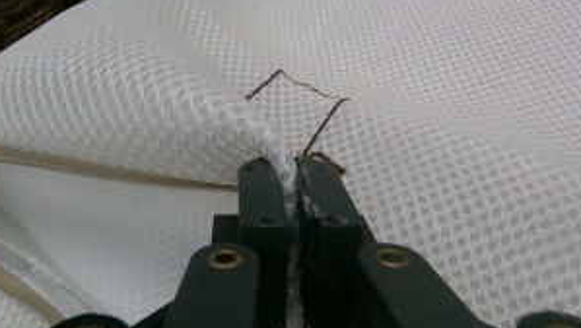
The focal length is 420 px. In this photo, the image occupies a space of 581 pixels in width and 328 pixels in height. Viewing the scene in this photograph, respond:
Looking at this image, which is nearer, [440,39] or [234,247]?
[234,247]

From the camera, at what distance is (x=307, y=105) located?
178mm

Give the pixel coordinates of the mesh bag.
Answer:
(478, 94)

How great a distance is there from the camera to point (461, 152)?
146mm

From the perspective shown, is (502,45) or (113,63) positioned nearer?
(113,63)

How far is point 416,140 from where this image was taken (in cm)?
15.6

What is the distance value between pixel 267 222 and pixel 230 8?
0.18 metres

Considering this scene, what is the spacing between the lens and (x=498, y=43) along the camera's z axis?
0.677 ft

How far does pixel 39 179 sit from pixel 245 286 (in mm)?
128

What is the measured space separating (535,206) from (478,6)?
0.14 metres

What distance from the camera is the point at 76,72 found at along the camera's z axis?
12.7 cm

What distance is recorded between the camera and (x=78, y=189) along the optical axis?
0.15 metres

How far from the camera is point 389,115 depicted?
0.547 feet

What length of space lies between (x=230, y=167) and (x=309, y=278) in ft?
0.16

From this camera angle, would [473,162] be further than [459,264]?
Yes

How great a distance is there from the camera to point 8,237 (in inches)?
5.87

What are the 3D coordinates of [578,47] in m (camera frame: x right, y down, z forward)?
(0.128, -0.052, 0.200)

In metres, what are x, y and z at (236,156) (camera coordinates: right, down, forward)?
(-0.015, -0.002, 0.117)
